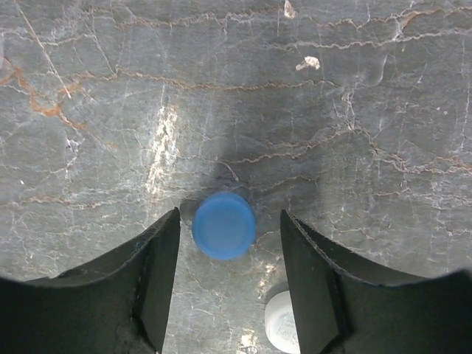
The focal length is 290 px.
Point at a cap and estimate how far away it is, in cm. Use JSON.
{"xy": [223, 228], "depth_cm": 13.6}
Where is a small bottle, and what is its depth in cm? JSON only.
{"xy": [281, 330], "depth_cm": 15.7}
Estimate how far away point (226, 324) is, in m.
0.169
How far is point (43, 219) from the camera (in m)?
0.164
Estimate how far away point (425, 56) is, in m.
0.131
